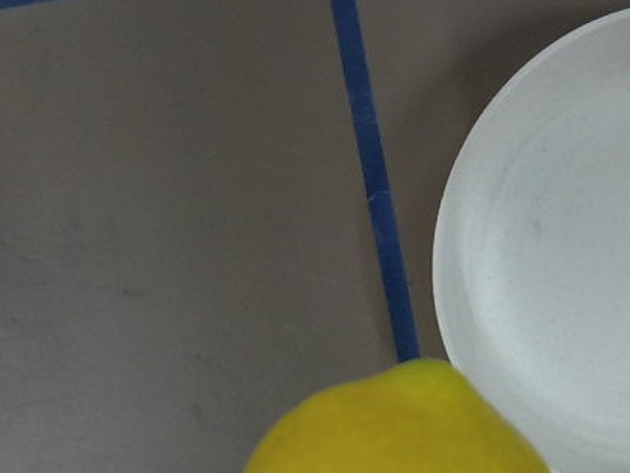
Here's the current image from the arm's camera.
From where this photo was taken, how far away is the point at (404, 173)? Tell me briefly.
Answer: 0.297 m or so.
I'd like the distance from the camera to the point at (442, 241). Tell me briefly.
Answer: 0.278 m.
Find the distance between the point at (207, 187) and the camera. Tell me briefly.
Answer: 0.295 m, roughly.
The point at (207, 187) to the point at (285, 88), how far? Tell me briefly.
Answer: Roughly 0.051 m in a straight line.
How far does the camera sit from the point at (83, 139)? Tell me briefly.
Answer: 0.292 m, roughly.
